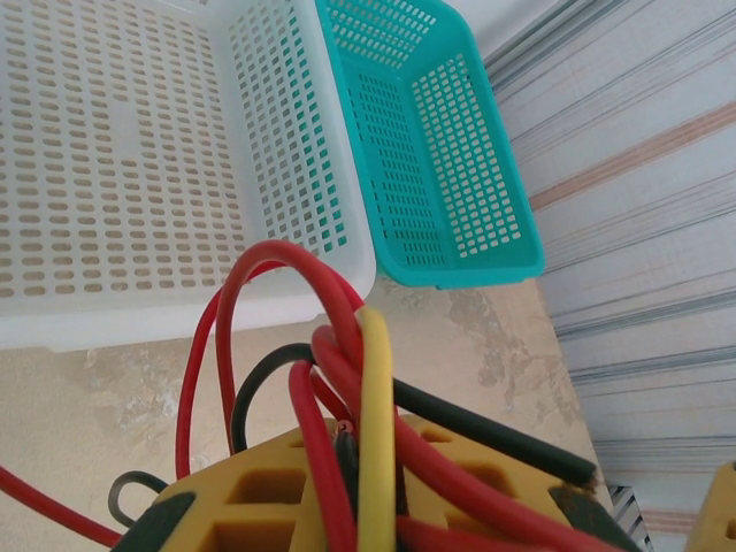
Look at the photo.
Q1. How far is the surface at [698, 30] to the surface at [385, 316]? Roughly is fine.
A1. 571 mm

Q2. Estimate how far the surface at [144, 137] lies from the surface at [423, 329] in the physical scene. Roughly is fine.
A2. 328 mm

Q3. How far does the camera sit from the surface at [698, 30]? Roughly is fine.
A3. 588 mm

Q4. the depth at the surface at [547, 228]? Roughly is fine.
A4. 755 mm

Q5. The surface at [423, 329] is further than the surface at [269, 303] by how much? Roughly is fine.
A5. 237 mm

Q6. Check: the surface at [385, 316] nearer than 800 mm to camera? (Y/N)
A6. Y

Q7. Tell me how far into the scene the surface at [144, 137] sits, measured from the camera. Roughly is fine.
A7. 348 mm

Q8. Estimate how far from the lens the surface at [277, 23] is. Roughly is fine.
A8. 387 mm

